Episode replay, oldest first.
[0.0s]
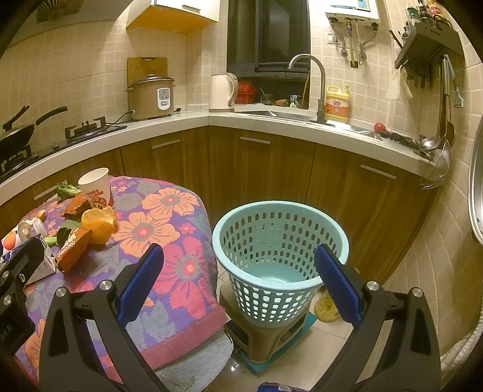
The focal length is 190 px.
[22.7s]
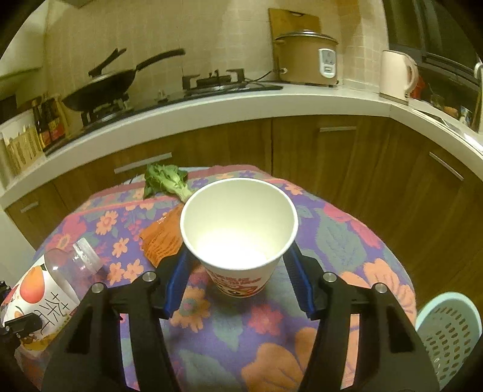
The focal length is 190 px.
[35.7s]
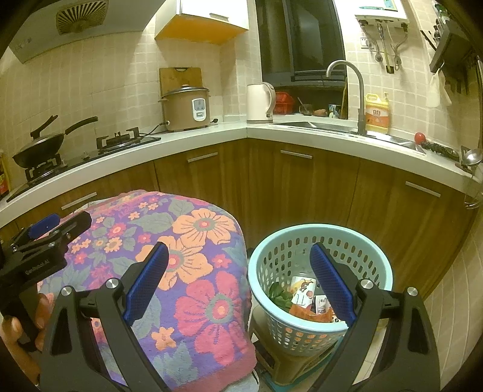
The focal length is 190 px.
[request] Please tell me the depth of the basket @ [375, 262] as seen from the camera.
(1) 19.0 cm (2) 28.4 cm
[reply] (2)
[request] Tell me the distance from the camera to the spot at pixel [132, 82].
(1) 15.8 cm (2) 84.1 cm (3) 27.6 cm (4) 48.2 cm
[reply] (2)
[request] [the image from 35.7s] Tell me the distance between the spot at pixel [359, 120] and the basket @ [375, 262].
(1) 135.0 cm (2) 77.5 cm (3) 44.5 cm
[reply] (2)
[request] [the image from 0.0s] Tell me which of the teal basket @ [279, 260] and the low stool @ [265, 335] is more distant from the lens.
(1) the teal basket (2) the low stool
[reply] (1)
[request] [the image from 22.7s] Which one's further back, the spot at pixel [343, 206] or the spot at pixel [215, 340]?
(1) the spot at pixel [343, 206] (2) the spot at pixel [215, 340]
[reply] (1)
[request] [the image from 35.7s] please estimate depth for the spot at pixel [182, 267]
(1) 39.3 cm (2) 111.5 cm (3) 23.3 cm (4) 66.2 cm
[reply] (3)
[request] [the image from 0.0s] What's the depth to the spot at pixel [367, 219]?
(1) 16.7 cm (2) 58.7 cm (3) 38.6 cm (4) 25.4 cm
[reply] (2)
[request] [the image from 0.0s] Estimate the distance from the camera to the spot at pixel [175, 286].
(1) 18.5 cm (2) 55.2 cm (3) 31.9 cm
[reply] (1)
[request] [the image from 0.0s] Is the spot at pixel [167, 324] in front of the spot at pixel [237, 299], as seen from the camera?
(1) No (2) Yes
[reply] (2)
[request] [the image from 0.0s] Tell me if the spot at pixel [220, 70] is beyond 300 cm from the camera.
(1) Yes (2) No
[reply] (2)
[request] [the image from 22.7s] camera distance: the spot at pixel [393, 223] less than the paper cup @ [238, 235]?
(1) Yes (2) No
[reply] (2)
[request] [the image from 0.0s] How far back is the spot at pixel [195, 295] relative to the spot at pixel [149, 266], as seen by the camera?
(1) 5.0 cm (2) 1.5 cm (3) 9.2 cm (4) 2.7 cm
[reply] (3)
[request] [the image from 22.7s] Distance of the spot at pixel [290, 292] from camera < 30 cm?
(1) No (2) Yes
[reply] (2)
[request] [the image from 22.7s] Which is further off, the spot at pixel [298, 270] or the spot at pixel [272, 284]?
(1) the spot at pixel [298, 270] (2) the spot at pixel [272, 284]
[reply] (2)
